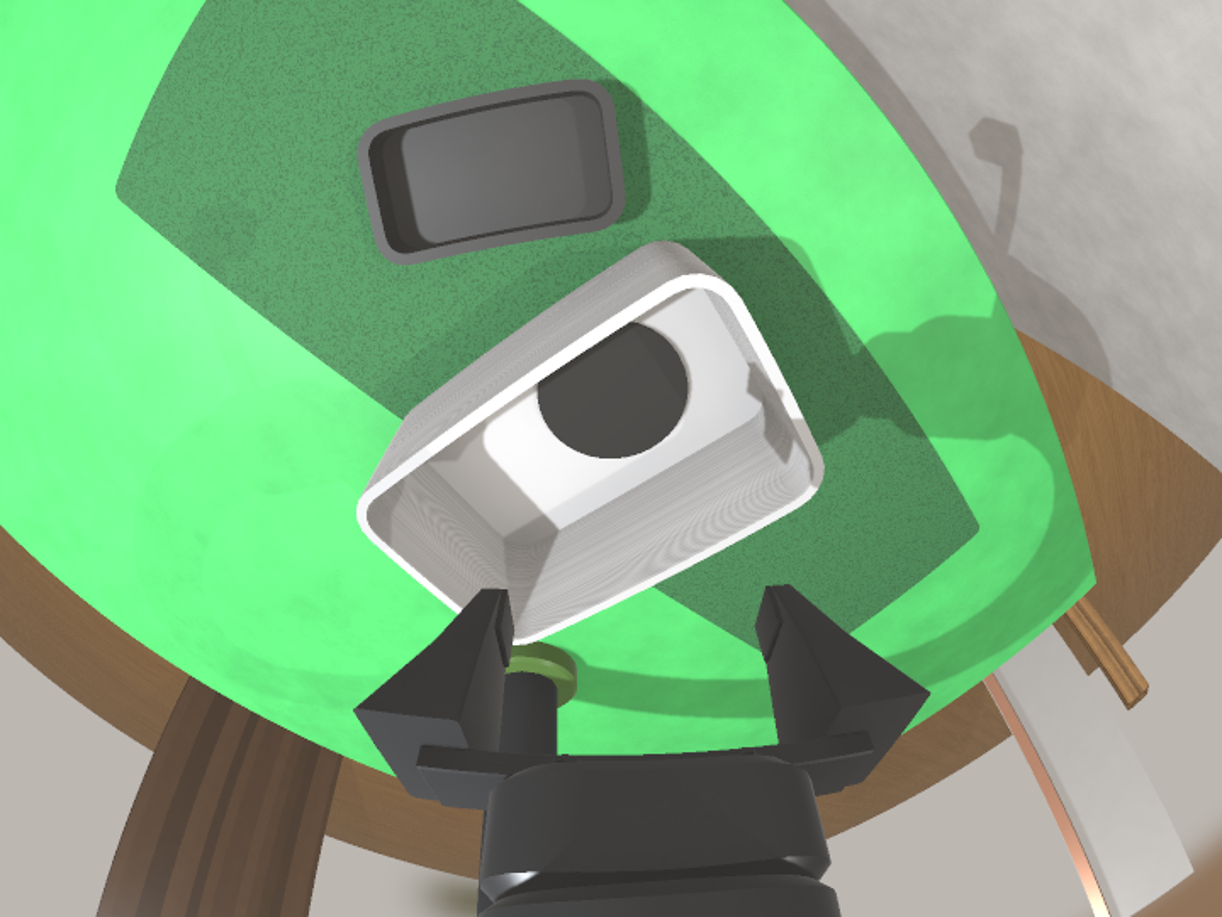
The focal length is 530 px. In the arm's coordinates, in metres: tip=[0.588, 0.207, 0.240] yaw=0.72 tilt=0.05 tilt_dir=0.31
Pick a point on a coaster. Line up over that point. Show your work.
Coaster: at (616, 394)
Where the gripper would land: (606, 374)
Offset right in the image ≈ 0.006 m
Offset up in the image ≈ -0.013 m
Image right, in the arm's axes = (cos(yaw), sin(yaw)) = (cos(0.72), sin(0.72)) = (0.752, 0.659)
Image up, in the arm's axes = (-sin(yaw), cos(yaw)) = (-0.659, 0.752)
Move = offset right · image right + offset up · image up = 0.006 · (0.752, 0.659) + (-0.013) · (-0.659, 0.752) = (0.013, -0.006) m
Target = tip + move = (0.588, 0.207) + (0.013, -0.006) = (0.601, 0.201) m
Distance to move = √(0.013² + (-0.006)²) = 0.014 m
Already lined up (within 0.02 m)? 0.014 < 0.02, so yes
